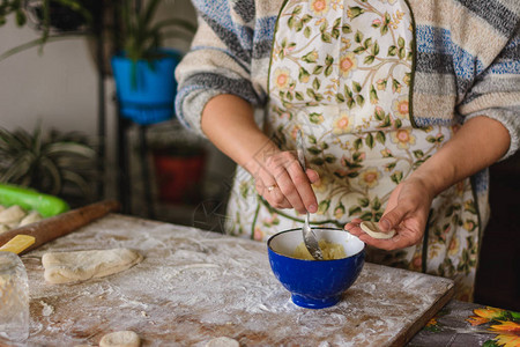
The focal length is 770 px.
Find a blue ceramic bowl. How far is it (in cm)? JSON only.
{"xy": [316, 272], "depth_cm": 92.9}
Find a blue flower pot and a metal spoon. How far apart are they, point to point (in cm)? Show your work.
Blue flower pot: pixel (146, 87), depth: about 197.9 cm
Metal spoon: pixel (306, 227), depth: about 102.4 cm
Gap across the image: about 46.0 cm
Depth gap = 197.9 - 102.4 = 95.5 cm
Distance = sqrt(gap across the image^2 + depth gap^2) = sqrt(46.0^2 + 95.5^2) = 106.0 cm
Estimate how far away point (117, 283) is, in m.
1.030
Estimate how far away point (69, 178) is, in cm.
172.0
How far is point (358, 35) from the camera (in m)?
1.132
